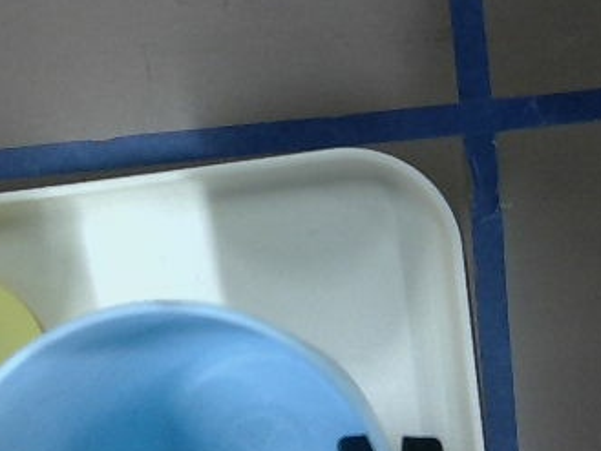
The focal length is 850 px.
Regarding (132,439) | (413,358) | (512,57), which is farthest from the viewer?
(413,358)

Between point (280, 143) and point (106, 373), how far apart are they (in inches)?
4.12

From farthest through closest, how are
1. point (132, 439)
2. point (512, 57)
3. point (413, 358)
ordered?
point (413, 358)
point (512, 57)
point (132, 439)

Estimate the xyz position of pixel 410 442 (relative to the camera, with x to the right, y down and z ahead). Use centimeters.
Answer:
(2.0, 4.0, 15.6)

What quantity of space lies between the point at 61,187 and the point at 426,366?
0.426ft

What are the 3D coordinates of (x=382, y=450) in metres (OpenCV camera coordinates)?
(0.014, 0.039, 0.148)

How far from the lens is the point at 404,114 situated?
262 millimetres

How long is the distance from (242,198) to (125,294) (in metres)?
0.051

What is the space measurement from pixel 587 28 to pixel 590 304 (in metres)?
0.088

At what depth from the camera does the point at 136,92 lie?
0.267 metres

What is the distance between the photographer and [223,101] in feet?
0.871

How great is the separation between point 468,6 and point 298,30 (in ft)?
0.172

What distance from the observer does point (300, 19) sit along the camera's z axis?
258 millimetres

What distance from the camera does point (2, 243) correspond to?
278mm

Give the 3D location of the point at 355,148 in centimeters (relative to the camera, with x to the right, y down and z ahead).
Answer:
(1.7, -2.4, 26.1)

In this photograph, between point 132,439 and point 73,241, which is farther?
point 73,241

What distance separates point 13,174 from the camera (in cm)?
27.6

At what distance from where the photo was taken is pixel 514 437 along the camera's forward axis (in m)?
0.284

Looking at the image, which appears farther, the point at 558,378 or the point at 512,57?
the point at 558,378

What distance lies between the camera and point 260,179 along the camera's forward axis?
26.7 cm

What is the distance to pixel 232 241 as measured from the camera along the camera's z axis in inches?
10.72

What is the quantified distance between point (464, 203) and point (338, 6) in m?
0.073

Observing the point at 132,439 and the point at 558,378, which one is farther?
the point at 558,378
